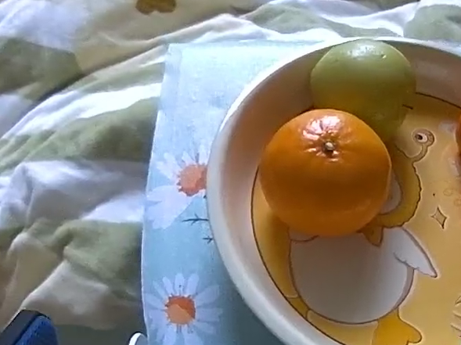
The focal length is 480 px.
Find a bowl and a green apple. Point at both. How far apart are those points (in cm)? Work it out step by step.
Bowl: at (376, 305), depth ≈ 21.0 cm
Green apple: at (367, 79), depth ≈ 23.0 cm
Gap in the image plane ≈ 10.7 cm
Depth gap = 23.0 - 21.0 = 2.0 cm
Total distance = √(gap in the image plane² + depth gap²) = √(10.7² + 2.0²) = 10.9 cm
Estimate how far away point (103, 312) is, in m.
0.404
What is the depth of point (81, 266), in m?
0.410
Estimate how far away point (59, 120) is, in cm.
50.9
